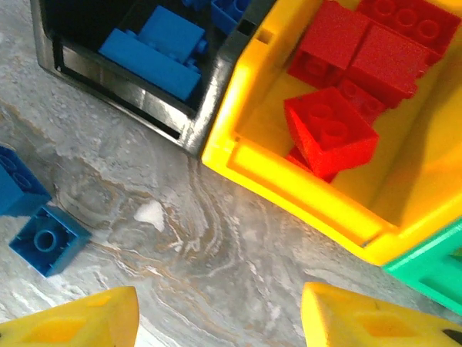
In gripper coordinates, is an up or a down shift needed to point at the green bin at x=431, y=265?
down
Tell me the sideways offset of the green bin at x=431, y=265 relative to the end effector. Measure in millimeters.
109mm to the right
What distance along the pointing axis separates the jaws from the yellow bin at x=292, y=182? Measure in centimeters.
~8.0cm
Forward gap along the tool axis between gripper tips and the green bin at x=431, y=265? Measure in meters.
~0.051m
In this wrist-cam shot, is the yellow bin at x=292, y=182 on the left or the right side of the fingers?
right
